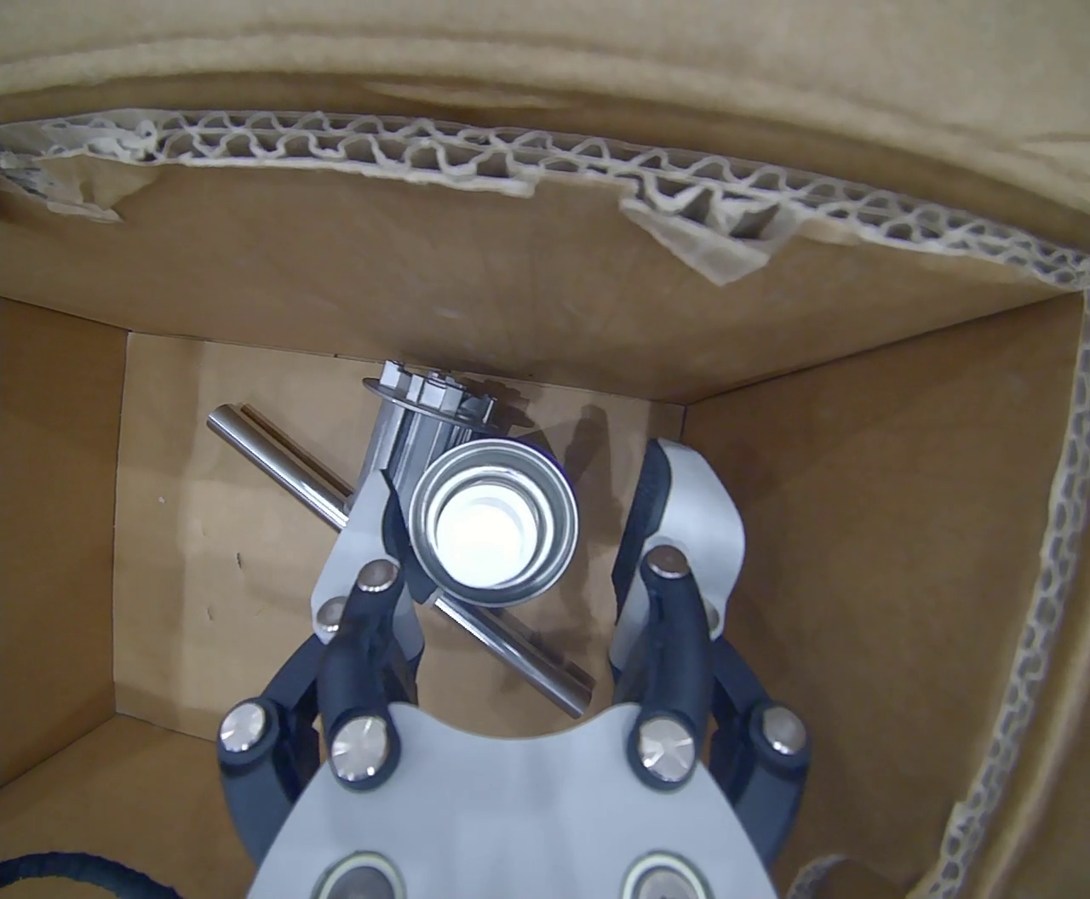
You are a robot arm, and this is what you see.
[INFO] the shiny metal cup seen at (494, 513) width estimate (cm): 4.2
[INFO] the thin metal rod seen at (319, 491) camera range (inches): 7.6
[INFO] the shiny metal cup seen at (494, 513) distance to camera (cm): 9.7
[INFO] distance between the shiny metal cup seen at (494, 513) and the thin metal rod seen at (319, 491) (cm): 13.1
